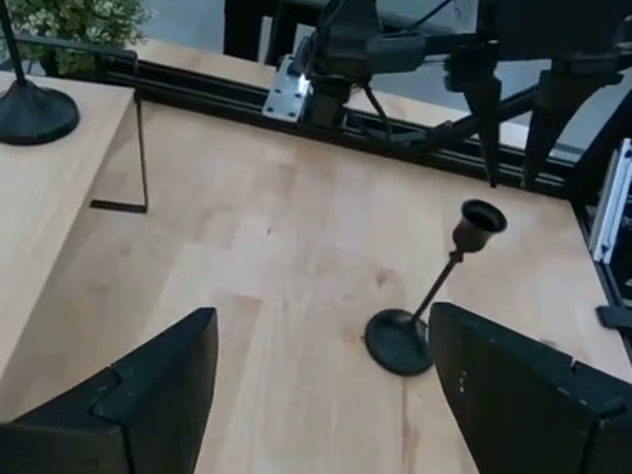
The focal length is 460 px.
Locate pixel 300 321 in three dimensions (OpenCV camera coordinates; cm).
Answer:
(-1.6, 8.0, 43.6)

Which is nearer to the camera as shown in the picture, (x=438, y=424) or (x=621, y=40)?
(x=621, y=40)

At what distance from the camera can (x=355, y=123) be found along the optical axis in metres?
0.66

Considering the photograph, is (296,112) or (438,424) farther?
(296,112)

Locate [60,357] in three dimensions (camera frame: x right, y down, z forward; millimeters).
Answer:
(-211, 99, 362)

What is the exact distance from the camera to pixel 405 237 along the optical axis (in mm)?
546

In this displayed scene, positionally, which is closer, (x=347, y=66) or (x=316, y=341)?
(x=316, y=341)

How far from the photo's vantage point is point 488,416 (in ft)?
0.28

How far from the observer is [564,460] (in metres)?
0.07

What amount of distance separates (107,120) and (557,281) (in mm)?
499

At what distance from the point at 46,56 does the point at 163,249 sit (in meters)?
0.24

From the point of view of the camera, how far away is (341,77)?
599 mm

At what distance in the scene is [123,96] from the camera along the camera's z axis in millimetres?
378

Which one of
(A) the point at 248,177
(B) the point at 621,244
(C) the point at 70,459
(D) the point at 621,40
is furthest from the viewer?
(B) the point at 621,244

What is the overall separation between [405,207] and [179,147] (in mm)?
294

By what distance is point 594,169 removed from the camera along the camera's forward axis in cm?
63.3

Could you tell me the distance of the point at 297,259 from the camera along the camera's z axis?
1.603 ft

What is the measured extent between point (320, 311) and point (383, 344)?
66 mm

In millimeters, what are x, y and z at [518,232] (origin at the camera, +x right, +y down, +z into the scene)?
(249, -6, 594)

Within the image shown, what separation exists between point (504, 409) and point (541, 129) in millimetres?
256

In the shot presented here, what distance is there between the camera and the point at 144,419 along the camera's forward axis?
6.2 centimetres

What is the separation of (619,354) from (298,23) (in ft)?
2.40

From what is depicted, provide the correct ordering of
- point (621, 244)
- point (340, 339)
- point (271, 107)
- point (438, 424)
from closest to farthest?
point (438, 424)
point (340, 339)
point (271, 107)
point (621, 244)
